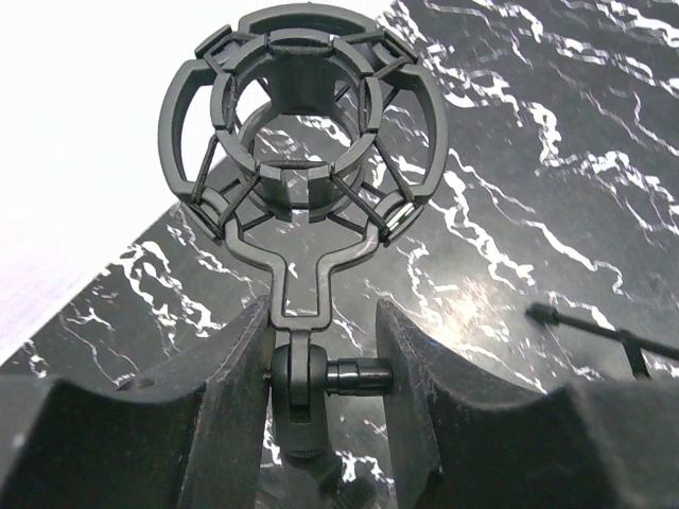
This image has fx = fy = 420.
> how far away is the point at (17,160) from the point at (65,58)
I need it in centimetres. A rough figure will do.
Around 7 centimetres, point to point.
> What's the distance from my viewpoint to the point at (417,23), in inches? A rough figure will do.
Maybe 17 inches.
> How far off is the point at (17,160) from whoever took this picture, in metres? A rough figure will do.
That's 0.27 metres.
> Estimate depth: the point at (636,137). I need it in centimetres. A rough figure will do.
It's 36 centimetres away.
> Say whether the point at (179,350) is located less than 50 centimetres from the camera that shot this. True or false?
True.
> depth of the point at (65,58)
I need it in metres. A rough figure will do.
It's 0.26 metres away.
